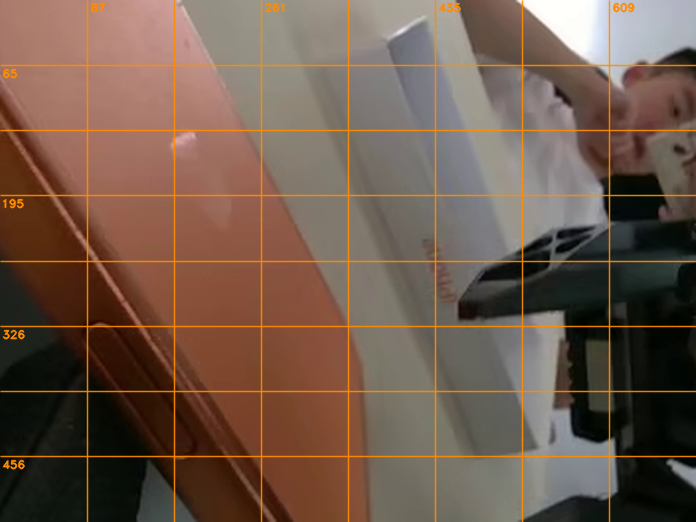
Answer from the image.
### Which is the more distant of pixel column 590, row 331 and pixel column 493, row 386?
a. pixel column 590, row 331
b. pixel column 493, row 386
b.

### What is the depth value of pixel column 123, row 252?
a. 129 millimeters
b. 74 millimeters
b.

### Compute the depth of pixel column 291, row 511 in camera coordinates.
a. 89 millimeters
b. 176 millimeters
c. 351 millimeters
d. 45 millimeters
a.

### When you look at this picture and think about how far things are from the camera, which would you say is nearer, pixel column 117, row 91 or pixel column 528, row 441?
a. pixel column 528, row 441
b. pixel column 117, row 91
b.

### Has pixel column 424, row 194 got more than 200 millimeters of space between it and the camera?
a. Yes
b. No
a.

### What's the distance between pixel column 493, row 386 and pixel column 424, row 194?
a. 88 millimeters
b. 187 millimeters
a.

